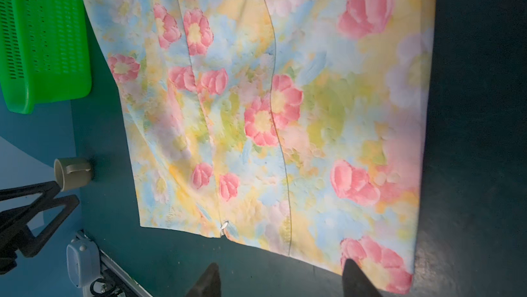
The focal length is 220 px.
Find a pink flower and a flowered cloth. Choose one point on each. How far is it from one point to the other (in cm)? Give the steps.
Pink flower: at (366, 15), depth ≈ 14.8 cm
Flowered cloth: at (269, 71), depth ≈ 19.5 cm
Offset in the image plane ≈ 7.0 cm
Depth offset = 19.5 - 14.8 = 4.7 cm
Distance = √(offset in the image plane² + depth offset²) = √(7.0² + 4.7²) = 8.4 cm
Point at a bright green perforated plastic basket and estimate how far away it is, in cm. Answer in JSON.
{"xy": [33, 1], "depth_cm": 34.6}
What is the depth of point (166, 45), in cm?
26.2
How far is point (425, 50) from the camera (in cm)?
13.4
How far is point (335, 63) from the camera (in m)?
0.162
